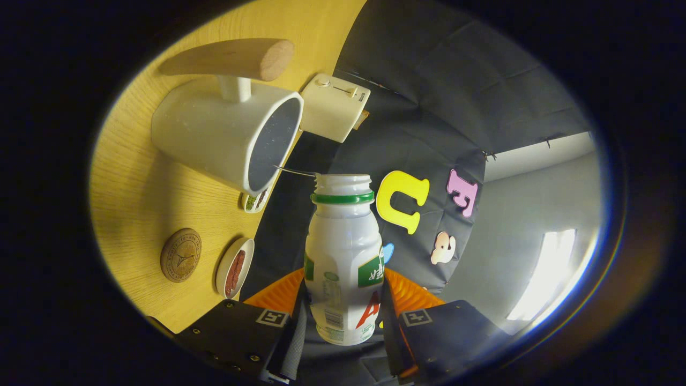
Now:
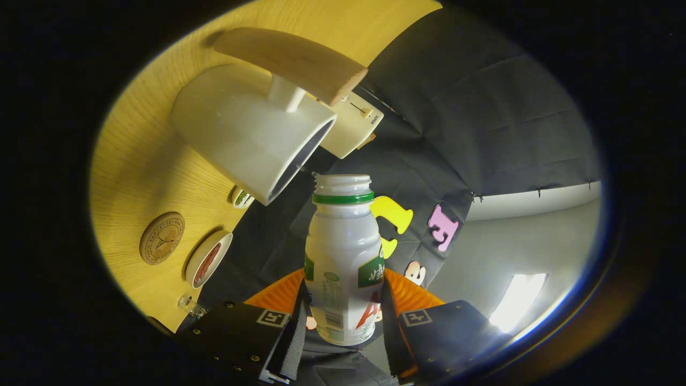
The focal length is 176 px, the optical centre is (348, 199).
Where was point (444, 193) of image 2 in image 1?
[456, 156]
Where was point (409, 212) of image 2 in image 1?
[425, 182]
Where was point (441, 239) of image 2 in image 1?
[464, 204]
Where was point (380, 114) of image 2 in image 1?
[367, 91]
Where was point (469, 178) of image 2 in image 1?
[476, 138]
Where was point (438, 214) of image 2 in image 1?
[455, 179]
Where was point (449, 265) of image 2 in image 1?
[477, 231]
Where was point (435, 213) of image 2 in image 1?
[451, 178]
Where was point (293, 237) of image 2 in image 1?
hidden
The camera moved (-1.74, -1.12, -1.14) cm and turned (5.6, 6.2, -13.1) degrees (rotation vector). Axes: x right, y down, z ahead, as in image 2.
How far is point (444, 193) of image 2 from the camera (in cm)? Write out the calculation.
Match in image 1: (456, 156)
Lens distortion: too large to triangulate
Depth by eye ≈ 129.8 cm
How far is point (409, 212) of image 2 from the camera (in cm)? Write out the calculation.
Match in image 1: (425, 182)
Lens distortion: small
Without the rotation = (425, 182) rotated by (-5.6, -6.2, 13.1) degrees = (403, 214)
Shift in x = 403 − 409 = -6 px, too small to triangulate
Depth by eye ≈ 109.7 cm
